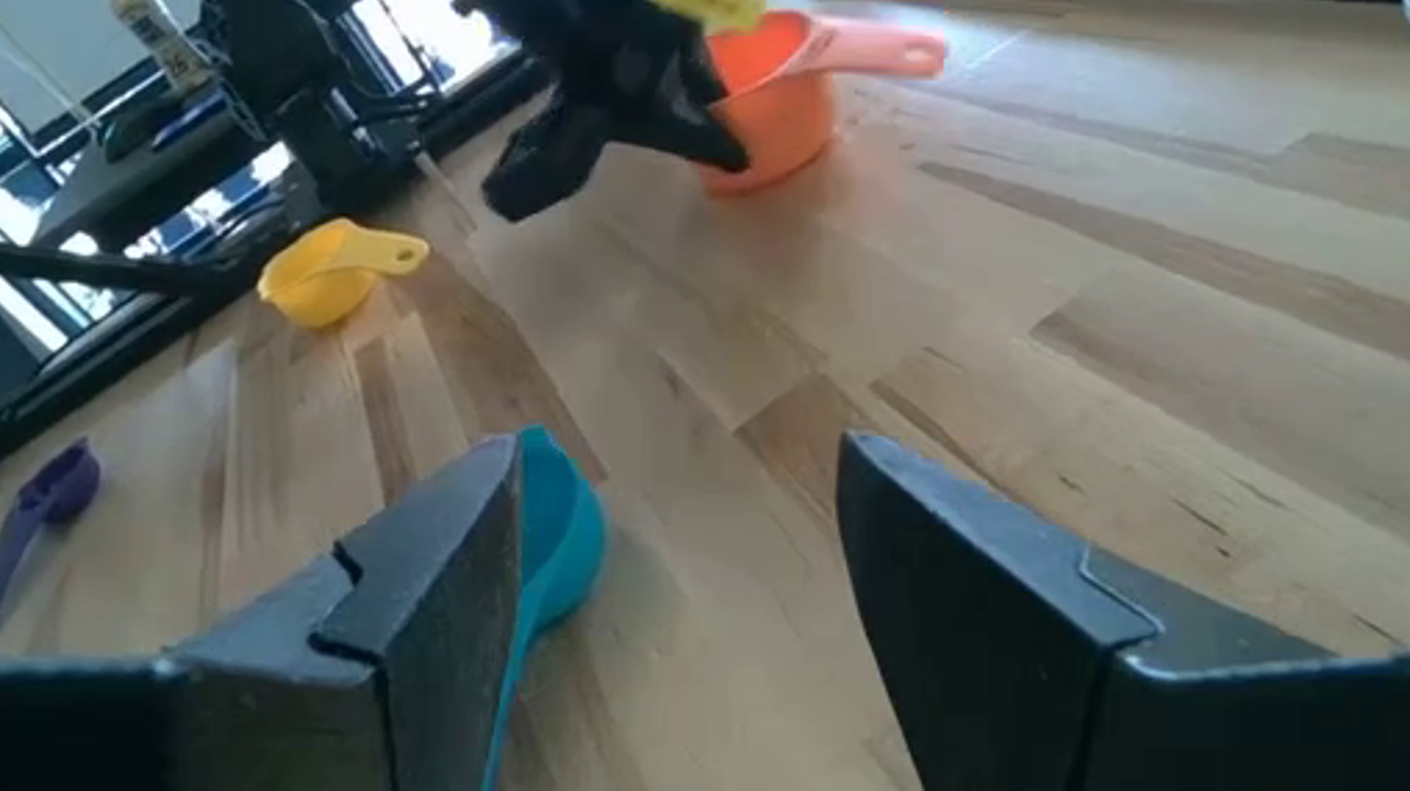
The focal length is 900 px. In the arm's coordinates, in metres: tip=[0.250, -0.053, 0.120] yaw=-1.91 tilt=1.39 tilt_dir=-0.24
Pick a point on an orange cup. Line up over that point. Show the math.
Orange cup: at (775, 59)
Spot straight below the gripper: below the picture
Error right in the picture ≈ 0.037 m
Error up in the picture ≈ 0.350 m
Picture right, in the arm's axes = (cos(yaw), sin(yaw)) = (cos(-1.91), sin(-1.91)) = (-0.333, -0.943)
Picture up, in the arm's axes = (-sin(yaw), cos(yaw)) = (0.943, -0.333)
Move = error right × picture right + error up × picture up = 0.037 × (-0.333, -0.943) + 0.350 × (0.943, -0.333) = (0.318, -0.151) m
Target = tip + move = (0.250, -0.053) + (0.318, -0.151) = (0.568, -0.204) m
Distance to move = √(0.318² + (-0.151)²) = 0.352 m
Already lined up (within 0.02 m)? 0.352 ≥ 0.02, so no
